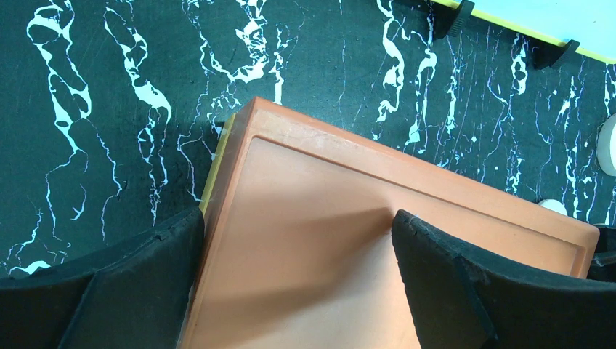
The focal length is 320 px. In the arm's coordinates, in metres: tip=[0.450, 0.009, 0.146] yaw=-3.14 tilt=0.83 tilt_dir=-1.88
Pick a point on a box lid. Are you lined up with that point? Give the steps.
Box lid: pixel (349, 240)
Spot straight below the gripper: (297, 214)
Error right in the image ~ 0.022 m
Error up in the image ~ -0.010 m
Image right, in the arm's axes = (cos(yaw), sin(yaw)) = (cos(-3.14), sin(-3.14)) = (-1.000, -0.002)
Image up, in the arm's axes = (-sin(yaw), cos(yaw)) = (0.002, -1.000)
Move = error right * image right + error up * image up = 0.022 * (-1.000, -0.002) + (-0.010) * (0.002, -1.000) = (-0.022, 0.010) m
New position = tip + move = (0.450, 0.009) + (-0.022, 0.010) = (0.428, 0.019) m
Distance to move = sqrt((-0.022)**2 + 0.010**2) = 0.024 m
Lined up (within 0.02 m)? 0.024 >= 0.02, so no
